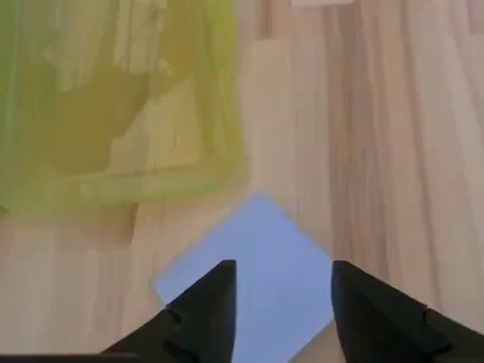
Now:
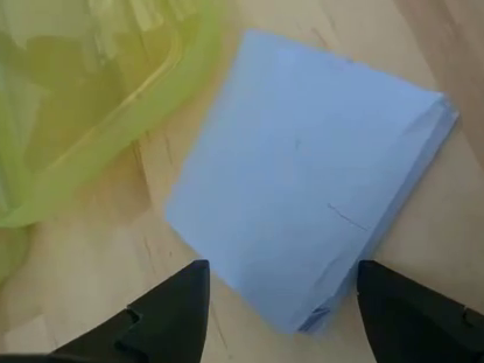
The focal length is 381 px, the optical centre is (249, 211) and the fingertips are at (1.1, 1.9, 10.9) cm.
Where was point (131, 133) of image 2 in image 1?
[136, 192]
